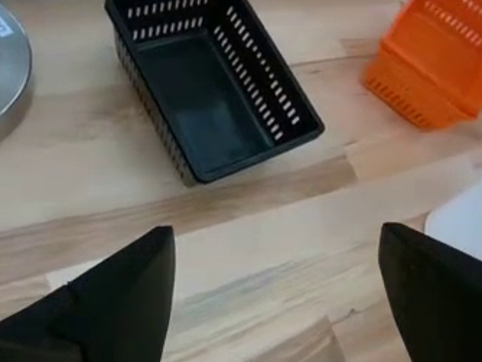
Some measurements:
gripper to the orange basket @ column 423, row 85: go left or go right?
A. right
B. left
A
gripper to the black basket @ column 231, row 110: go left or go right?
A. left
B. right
A
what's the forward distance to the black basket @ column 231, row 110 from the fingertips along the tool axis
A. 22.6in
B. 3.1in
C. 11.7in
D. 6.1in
C
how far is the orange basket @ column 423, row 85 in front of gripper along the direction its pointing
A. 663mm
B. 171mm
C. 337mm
C
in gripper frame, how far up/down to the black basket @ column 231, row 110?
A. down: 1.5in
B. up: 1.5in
A
